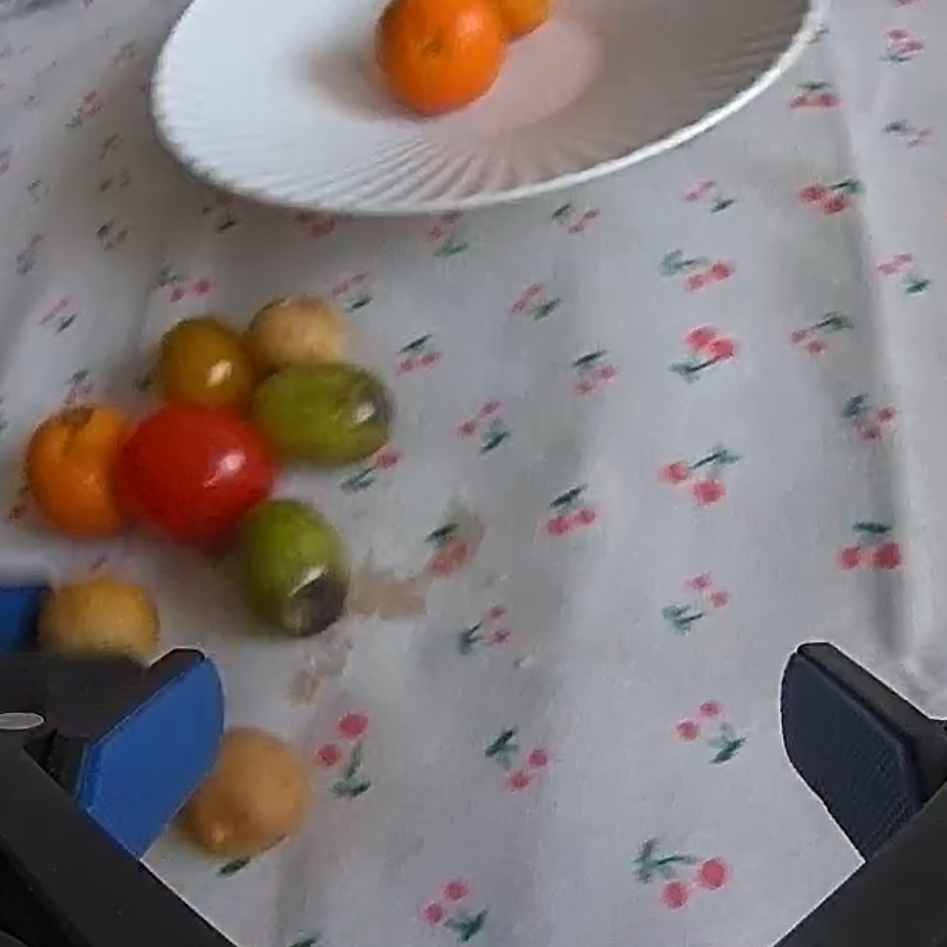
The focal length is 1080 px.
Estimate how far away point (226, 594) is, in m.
0.256
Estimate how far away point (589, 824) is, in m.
0.205
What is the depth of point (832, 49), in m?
0.334
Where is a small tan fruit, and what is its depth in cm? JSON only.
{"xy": [255, 796], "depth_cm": 20.5}
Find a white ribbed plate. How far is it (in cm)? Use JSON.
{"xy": [686, 6], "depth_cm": 33.0}
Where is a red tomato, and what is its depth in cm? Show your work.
Pixel: (190, 466)
Endpoints: (148, 520), (241, 415)
Apparent span = √((241 − 148)² + (520 − 415)²) = 140 px
Real span ≈ 3.5 cm
Depth = focal length × real span / apparent span = 1080 × 3.5 / 140 = 27.0 cm
